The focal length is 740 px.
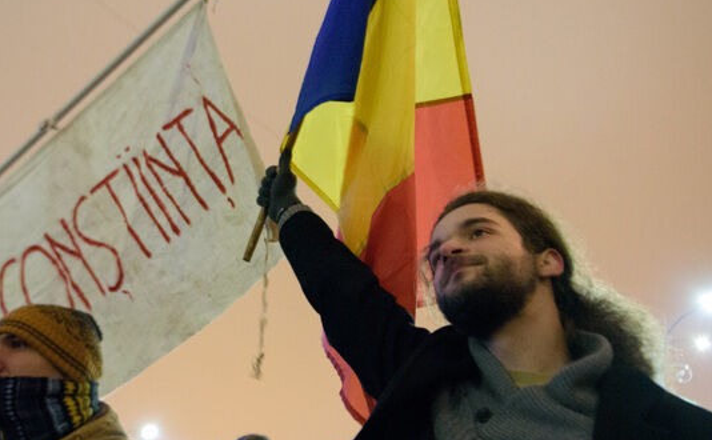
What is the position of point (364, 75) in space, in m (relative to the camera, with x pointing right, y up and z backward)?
(0.03, 0.56, -2.81)

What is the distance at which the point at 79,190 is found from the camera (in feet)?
11.2

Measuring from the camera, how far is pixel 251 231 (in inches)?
119

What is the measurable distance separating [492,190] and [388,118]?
1.67 feet

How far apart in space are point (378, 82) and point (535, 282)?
1.10 metres

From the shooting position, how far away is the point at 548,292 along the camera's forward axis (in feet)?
6.82

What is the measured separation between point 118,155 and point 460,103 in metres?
1.67

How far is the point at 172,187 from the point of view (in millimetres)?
3173

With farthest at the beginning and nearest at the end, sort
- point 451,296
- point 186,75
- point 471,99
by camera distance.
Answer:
point 186,75
point 471,99
point 451,296

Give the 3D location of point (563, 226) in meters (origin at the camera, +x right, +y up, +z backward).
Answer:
(0.68, -0.02, -2.47)

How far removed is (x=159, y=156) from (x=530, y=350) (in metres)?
1.98

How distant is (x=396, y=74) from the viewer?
8.83 feet

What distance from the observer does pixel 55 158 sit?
350 cm

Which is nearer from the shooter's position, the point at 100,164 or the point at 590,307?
the point at 590,307

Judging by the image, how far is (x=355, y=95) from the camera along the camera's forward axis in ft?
8.94

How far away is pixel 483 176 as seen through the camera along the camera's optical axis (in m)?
2.53

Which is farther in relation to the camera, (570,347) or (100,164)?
(100,164)

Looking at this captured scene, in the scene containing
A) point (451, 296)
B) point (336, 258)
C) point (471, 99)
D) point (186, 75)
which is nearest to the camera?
point (451, 296)

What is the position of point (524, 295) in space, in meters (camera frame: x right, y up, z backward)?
(0.43, -0.19, -1.95)

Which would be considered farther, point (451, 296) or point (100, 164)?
point (100, 164)

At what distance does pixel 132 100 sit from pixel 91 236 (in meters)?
0.66

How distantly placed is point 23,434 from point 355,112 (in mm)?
1536

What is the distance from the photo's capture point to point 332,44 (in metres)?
2.77
